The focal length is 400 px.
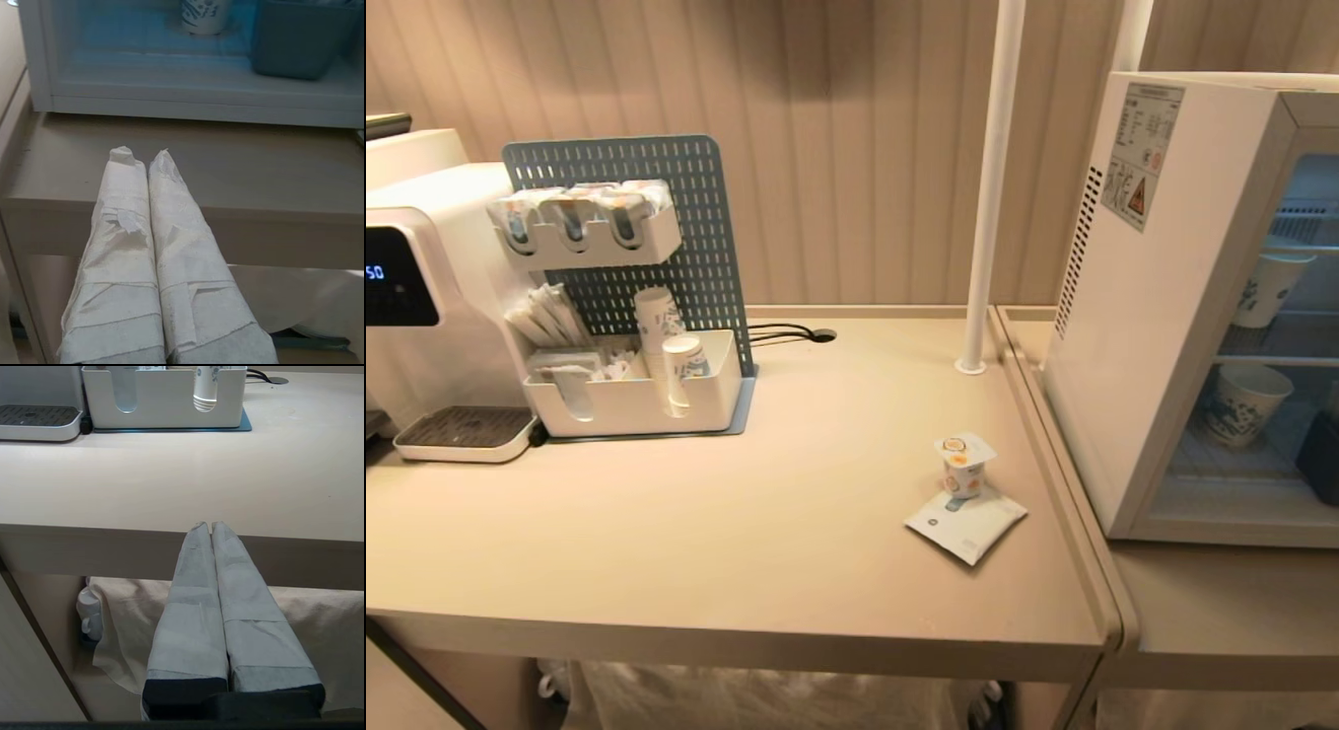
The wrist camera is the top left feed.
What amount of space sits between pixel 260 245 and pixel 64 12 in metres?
0.301

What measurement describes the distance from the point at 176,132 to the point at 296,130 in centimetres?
13.0

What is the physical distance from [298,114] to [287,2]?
110 mm

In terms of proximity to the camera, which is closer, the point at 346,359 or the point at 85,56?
the point at 85,56

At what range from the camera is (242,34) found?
500 mm

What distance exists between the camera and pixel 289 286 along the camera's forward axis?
67.7cm

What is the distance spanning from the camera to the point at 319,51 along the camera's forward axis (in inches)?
16.25

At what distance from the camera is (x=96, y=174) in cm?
38.3

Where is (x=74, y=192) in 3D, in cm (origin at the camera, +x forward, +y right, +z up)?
(36.3, -10.0, -0.9)

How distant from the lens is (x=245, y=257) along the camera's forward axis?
42.6 cm

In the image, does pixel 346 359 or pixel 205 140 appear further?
pixel 346 359

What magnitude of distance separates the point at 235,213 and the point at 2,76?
34.5 cm

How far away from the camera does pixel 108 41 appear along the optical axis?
1.538 ft

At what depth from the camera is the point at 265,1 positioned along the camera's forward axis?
389mm

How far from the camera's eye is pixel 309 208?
1.258ft

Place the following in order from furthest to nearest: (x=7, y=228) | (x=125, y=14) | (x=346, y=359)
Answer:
(x=346, y=359), (x=125, y=14), (x=7, y=228)

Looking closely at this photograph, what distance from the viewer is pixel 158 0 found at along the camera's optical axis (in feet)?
1.784

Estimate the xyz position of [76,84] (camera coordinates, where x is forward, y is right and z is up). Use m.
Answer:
(0.405, -0.108, 0.100)

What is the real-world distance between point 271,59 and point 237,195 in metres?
0.143

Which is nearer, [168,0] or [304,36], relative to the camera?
[304,36]

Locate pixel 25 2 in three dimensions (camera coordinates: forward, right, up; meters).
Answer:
(0.345, -0.139, 0.160)

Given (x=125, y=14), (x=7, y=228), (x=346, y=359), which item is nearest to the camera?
(x=7, y=228)

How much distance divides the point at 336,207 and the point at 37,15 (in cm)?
32.2
